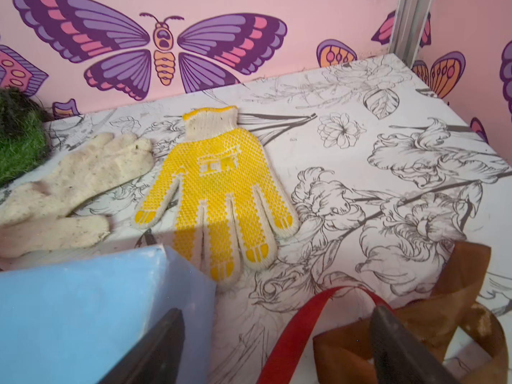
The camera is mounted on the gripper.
Input: On which side, left or right, of the fingers is the yellow dotted glove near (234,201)?
Output: left
Input: Do I correct left or right to get aligned with the brown ribbon?
Output: right
